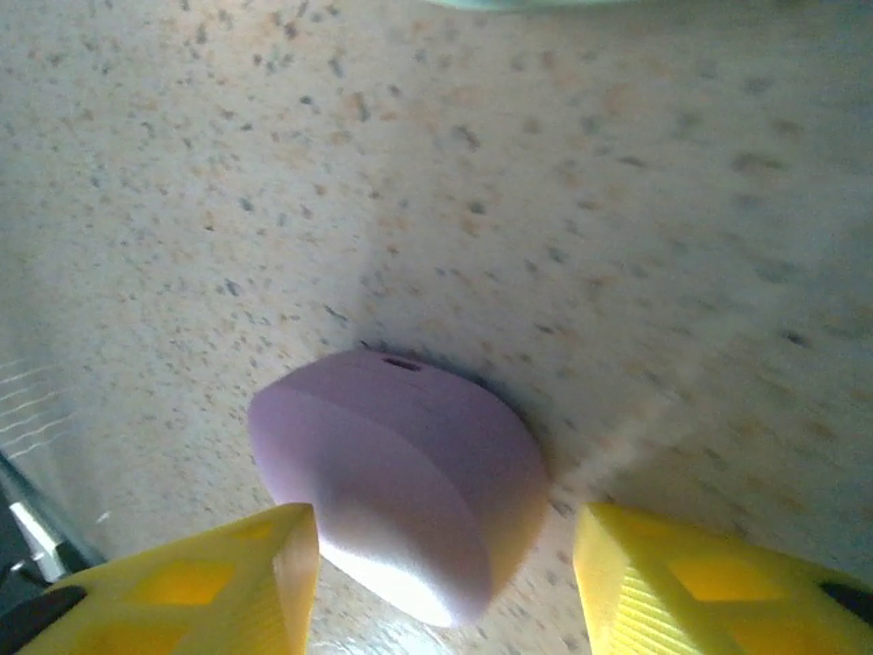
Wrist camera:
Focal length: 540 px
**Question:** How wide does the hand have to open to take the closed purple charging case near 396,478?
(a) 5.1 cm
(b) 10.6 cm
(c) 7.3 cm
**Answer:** (a)

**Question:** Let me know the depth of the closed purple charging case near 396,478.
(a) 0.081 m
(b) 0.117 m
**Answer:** (a)

